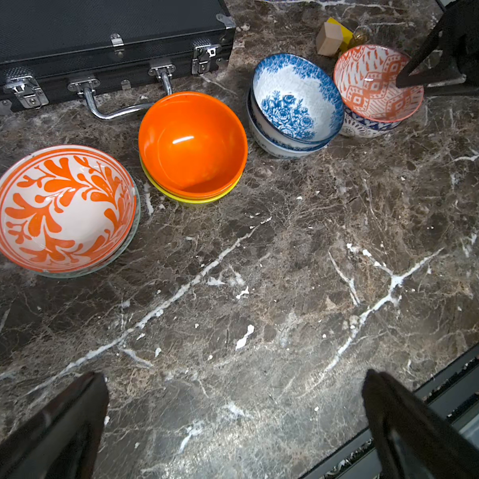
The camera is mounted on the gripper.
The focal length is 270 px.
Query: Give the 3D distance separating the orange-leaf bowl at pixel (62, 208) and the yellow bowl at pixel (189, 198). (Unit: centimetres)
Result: ~12.8 cm
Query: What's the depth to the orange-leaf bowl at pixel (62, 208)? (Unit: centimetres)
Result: I'd say 26.8 cm.
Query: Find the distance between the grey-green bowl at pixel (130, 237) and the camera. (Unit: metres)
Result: 0.243 m from the camera.
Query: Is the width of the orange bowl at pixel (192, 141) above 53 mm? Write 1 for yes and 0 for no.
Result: 1
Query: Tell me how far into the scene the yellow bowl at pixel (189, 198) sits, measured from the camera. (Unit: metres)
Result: The yellow bowl at pixel (189, 198) sits about 0.265 m away.
